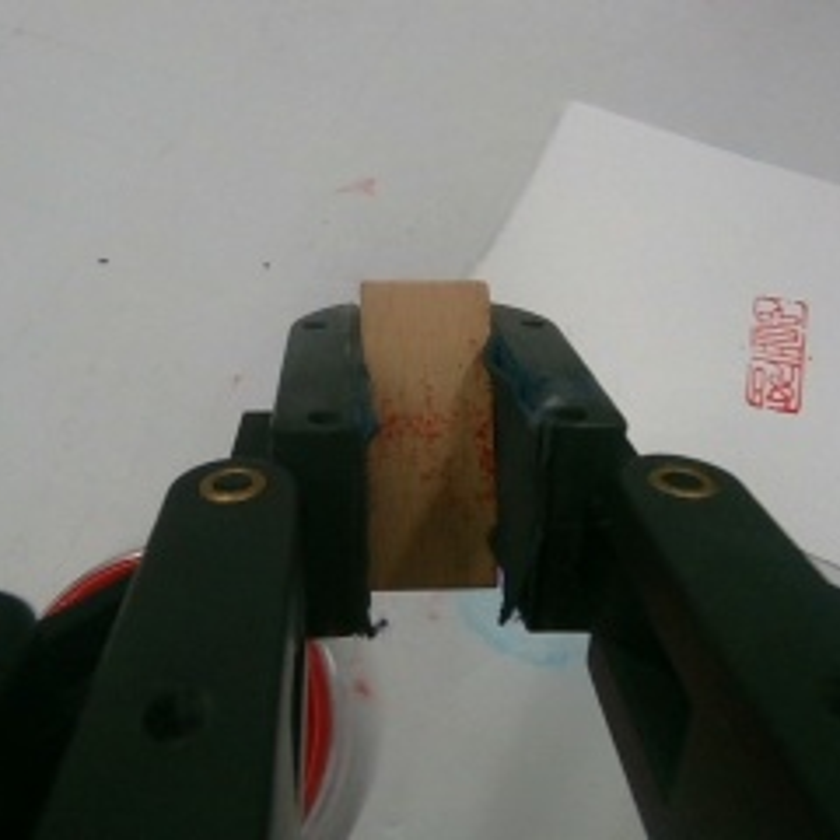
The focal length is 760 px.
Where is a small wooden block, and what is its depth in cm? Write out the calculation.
Position in the image: (425, 320)
Edges: (424, 280), (434, 584)
Size in the image = sqrt((434 - 424)^2 + (584 - 280)^2) = 304 px
True size: about 4.1 cm
Depth = focal length * true size / size in the image = 760 * 4.1 / 304 = 10.2 cm
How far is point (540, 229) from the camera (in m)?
0.22
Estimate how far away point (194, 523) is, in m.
0.07
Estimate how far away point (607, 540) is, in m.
0.08
